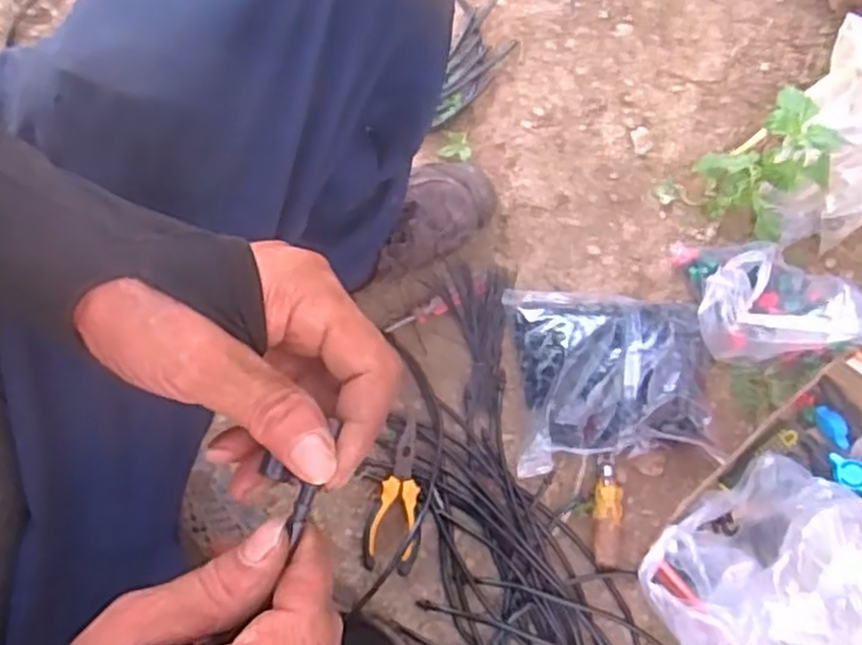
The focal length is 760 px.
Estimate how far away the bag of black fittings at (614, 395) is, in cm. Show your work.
Edges: (519, 455), (724, 455)
Actual span parallel to the image plane ≈ 21.0 cm
Span in pixels = 724 - 519 = 205 px
Depth = focal length * actual span / span in pixels = 760 * 21.0 / 205 = 77.9 cm
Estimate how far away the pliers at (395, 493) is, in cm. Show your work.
Edges: (414, 418), (368, 571)
Actual span parallel to the image plane ≈ 16.0 cm
Span in pixels = sqrt((414 - 368)^2 + (571 - 418)^2) = 160 px
Depth = focal length * actual span / span in pixels = 760 * 16.0 / 160 = 76.0 cm
